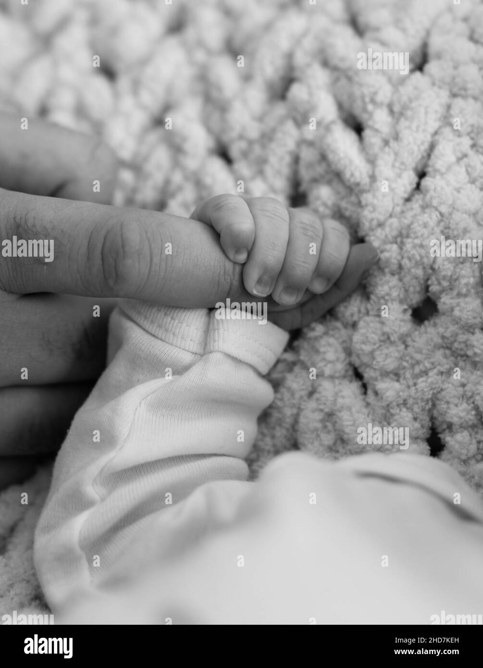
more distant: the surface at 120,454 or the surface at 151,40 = The surface at 151,40.
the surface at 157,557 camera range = 178 millimetres.
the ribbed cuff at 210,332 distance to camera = 202 millimetres.
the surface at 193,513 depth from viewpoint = 179 millimetres.
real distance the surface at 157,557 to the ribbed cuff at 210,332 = 48 millimetres.
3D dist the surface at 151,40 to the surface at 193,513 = 139 millimetres.
